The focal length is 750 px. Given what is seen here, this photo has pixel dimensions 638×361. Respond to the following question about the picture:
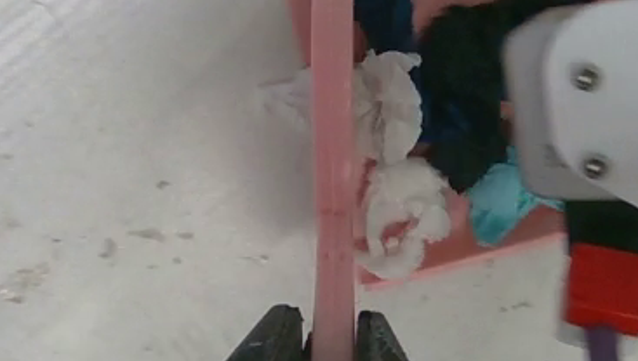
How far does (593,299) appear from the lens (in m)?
0.155

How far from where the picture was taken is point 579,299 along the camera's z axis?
0.155 metres

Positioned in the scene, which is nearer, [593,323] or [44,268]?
[593,323]

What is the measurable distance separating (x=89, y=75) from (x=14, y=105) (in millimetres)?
28

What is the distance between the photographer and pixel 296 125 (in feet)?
0.982

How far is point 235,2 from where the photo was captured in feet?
0.932

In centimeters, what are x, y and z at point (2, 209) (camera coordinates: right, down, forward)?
(-11.7, 1.1, 28.4)

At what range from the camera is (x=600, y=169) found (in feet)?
0.542

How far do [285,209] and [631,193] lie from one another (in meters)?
0.168

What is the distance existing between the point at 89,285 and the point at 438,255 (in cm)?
14.2

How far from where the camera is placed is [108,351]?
0.306m

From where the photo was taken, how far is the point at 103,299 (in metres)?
0.300

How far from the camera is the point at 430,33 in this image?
292 millimetres

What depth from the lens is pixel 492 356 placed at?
344 millimetres

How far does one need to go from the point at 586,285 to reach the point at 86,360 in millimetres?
218

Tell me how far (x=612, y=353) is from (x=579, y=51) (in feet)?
0.208

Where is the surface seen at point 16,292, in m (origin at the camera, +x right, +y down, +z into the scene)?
(-0.116, 0.044, 0.293)

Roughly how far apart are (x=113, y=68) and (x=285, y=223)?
88 mm

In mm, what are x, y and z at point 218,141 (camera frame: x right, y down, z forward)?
(-38, -14, 295)
